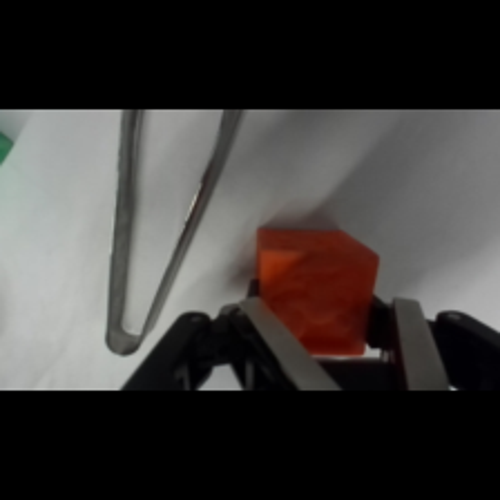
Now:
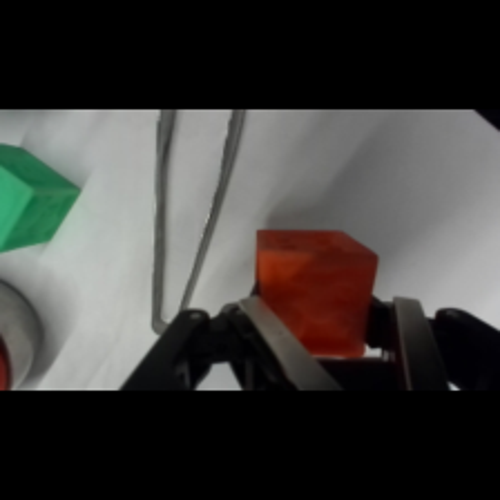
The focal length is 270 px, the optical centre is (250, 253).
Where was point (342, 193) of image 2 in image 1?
[378, 185]
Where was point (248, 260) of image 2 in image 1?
[243, 262]
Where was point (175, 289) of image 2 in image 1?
[142, 291]
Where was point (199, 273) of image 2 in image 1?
[177, 274]
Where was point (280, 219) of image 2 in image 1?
[291, 213]
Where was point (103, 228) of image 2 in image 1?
[45, 202]
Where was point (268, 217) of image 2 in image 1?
[276, 209]
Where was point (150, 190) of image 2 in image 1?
[114, 155]
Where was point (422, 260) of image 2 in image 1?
[464, 281]
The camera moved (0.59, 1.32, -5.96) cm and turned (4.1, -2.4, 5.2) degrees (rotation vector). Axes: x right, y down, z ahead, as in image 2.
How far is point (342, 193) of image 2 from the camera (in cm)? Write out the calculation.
Same point in image 1: (378, 185)
Lens distortion: small
Corrected for the turn = (378, 185) rotated by (-4.1, 2.4, -5.2) degrees = (384, 192)
Disparity in x = 384 - 342 = 42 px
Pixels from centre = 384 - 250 = 134 px
Depth = (focal length * move right - pixels from centre * move ahead) / disparity = (270 * 0.59 - 134 * (-5.96)) / 42 = (159.3 - (-798.64)) / 42 = 957.94 / 42 = 22.8 cm
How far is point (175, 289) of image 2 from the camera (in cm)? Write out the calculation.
Same point in image 1: (142, 291)
Lens distortion: small
Corrected for the turn = (142, 291) rotated by (-4.1, 2.4, -5.2) degrees = (158, 319)
Disparity in y = 319 - 289 = 30 px
Pixels from centre = 319 - 253 = 66 px
Depth = (focal length * move down - pixels from centre * move ahead) / disparity = (270 * 1.32 - 66 * (-5.96)) / 30 = (356.4 - (-393.36)) / 30 = 749.76 / 30 = 25.0 cm
